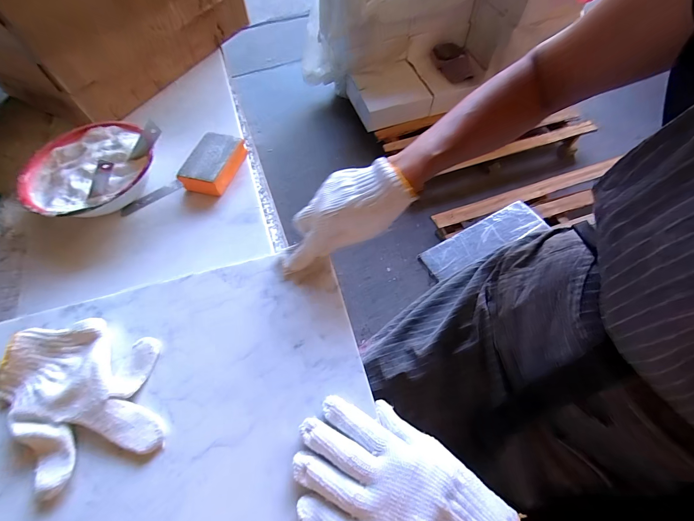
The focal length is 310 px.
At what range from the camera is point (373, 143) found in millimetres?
1585

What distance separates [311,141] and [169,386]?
152.1 cm

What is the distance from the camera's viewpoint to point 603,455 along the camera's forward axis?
29.7 cm

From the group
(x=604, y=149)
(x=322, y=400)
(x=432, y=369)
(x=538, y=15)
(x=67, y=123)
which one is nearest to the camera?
(x=322, y=400)

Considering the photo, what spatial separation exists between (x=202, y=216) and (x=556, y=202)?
1.316 metres

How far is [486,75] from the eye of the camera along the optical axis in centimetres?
136.9

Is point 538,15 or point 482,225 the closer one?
point 482,225

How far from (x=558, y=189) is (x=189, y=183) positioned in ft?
4.515

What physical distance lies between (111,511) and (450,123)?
0.472 meters

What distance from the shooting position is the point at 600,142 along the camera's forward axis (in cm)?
141.9

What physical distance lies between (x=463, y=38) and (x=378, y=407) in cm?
171.1

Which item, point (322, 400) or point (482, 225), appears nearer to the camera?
point (322, 400)

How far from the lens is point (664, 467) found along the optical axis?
0.831 ft

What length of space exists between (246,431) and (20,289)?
35.4cm

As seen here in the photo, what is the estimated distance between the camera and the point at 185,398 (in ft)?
0.974

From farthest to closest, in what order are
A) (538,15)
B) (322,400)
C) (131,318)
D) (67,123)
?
(538,15) > (67,123) > (131,318) > (322,400)

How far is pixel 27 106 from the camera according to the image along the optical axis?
1.851 feet

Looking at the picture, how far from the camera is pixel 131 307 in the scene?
1.128ft

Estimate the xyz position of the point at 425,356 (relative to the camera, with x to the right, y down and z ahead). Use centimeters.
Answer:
(10.3, 12.6, 40.5)

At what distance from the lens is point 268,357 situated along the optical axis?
31.9cm

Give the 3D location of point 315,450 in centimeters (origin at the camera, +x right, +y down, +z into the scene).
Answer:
(-2.7, 16.4, 26.8)

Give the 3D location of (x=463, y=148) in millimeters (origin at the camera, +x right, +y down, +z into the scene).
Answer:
(123, -118, 328)

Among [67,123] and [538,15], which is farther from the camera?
[538,15]
